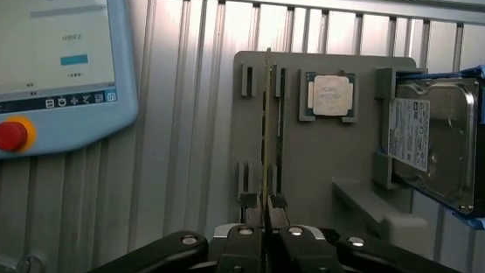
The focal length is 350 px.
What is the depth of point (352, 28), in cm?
39.7
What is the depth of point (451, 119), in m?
0.27
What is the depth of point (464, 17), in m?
0.40
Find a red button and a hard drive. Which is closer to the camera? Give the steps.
Red button: pixel (10, 136), depth ≈ 33.7 cm
Hard drive: pixel (453, 164), depth ≈ 26.3 cm
Comparison: 26.3 < 33.7
Closer to the camera: hard drive
